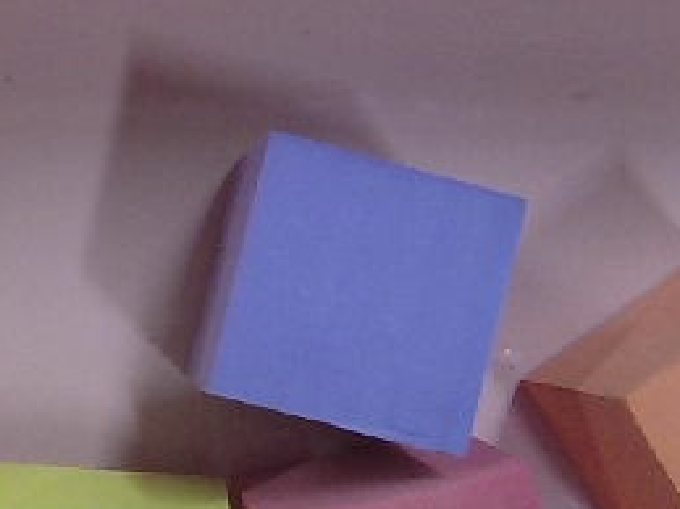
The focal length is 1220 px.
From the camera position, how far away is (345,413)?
278 mm

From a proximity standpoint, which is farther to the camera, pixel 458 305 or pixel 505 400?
pixel 505 400

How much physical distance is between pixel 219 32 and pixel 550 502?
16.0 centimetres

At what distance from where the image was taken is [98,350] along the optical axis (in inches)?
12.83

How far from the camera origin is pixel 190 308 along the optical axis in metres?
0.331

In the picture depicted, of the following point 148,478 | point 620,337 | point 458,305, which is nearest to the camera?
point 458,305

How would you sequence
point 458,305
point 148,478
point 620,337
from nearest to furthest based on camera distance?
point 458,305 < point 148,478 < point 620,337

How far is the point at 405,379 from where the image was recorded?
0.281 m

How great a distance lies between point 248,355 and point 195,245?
0.218ft

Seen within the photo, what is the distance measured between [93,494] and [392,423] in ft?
0.256

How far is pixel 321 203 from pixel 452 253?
0.105 feet

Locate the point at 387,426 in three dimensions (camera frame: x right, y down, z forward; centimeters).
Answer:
(1.0, 3.9, 28.0)

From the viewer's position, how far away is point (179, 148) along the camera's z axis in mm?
332

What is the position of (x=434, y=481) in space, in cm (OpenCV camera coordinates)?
(2.1, 5.2, 28.6)

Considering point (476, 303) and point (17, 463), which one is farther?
point (17, 463)

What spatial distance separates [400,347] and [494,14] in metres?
0.115

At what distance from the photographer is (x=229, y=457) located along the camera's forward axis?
1.092 ft

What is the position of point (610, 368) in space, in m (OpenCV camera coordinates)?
(0.066, 0.029, 0.317)

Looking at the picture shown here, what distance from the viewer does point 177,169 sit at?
0.332 m

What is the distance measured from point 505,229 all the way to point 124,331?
106mm

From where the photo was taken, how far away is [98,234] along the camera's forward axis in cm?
32.7

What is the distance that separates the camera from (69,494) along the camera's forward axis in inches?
11.69
